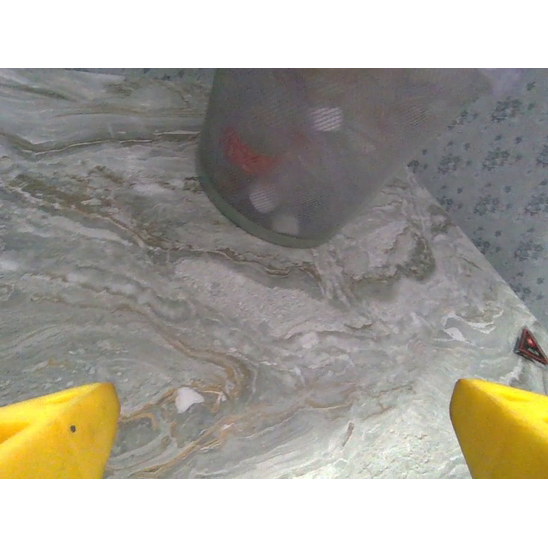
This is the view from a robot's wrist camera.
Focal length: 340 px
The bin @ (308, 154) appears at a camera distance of 32 centimetres.
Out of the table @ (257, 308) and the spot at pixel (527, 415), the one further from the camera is the table @ (257, 308).
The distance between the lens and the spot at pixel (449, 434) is 35 centimetres.
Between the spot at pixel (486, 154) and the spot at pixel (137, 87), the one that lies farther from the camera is the spot at pixel (486, 154).
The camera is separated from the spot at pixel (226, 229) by 37 centimetres.
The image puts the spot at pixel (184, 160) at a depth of 40 centimetres.
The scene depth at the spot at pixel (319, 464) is 28 centimetres.
